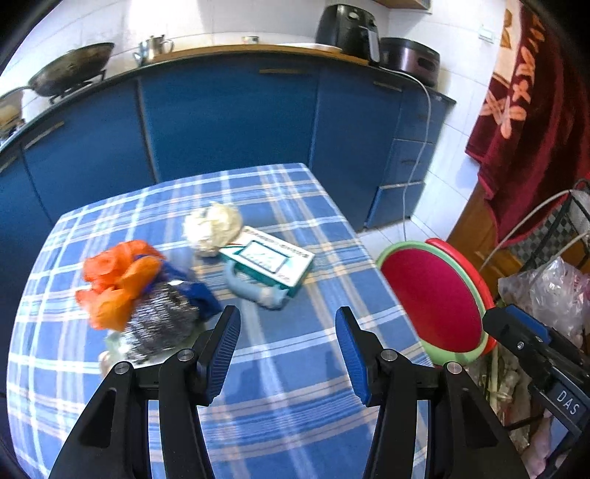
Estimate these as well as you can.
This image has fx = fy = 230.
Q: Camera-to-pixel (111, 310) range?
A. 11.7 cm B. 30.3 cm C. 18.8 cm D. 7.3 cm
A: A
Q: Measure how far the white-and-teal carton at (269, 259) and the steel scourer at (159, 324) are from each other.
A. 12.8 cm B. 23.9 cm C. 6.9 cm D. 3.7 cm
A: A
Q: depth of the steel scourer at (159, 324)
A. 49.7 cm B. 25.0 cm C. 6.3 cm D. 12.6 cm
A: D
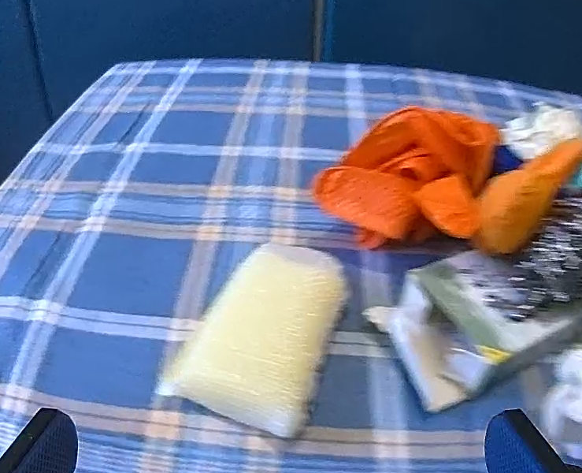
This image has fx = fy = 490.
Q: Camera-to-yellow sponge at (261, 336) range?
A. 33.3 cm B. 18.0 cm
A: B
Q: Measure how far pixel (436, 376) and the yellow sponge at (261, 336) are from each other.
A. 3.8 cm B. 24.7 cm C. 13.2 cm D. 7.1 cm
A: D
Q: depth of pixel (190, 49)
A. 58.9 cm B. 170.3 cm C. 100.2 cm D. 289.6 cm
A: A
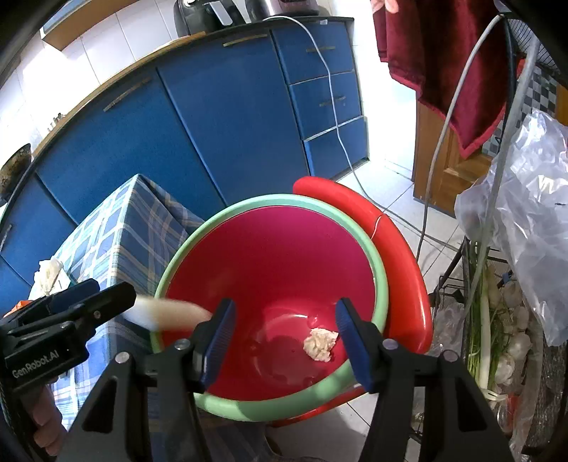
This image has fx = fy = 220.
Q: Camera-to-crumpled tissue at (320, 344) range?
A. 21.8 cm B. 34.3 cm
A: B
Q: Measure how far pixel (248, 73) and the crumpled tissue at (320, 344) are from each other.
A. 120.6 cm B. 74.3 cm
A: B
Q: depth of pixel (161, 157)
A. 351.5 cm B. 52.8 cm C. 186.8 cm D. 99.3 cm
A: B
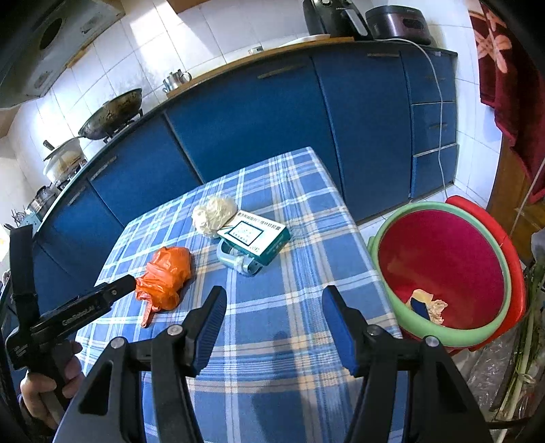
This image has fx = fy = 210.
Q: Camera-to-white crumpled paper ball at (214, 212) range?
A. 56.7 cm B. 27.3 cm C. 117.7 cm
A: B
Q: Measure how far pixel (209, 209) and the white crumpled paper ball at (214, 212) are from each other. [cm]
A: 0.9 cm
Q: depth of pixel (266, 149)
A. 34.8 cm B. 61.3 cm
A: B
